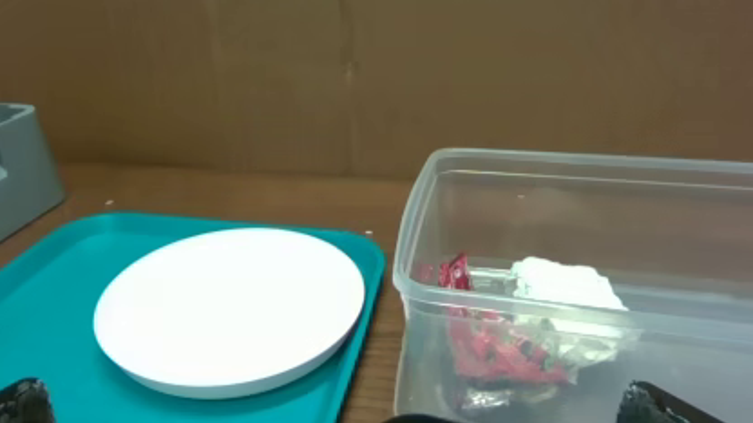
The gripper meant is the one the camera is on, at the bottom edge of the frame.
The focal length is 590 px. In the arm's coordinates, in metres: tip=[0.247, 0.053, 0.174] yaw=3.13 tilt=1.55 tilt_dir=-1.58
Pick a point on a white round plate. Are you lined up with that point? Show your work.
White round plate: pixel (230, 310)
Where the gripper would land if lowered straight down: below the image
Gap right in the image ≈ -0.081 m
Gap up in the image ≈ 0.272 m
Image right, in the arm's axes = (cos(yaw), sin(yaw)) = (cos(3.13), sin(3.13)) = (-1.000, 0.012)
Image up, in the arm's axes = (-sin(yaw), cos(yaw)) = (-0.012, -1.000)
Move = gap right × image right + gap up × image up = -0.081 × (-1.000, 0.012) + 0.272 × (-0.012, -1.000) = (0.078, -0.273) m
New position = tip + move = (0.247, 0.053) + (0.078, -0.273) = (0.325, -0.220) m
Distance to move = √(0.078² + (-0.273)²) = 0.284 m
Lined up (within 0.02 m)? 0.284 ≥ 0.02, so no
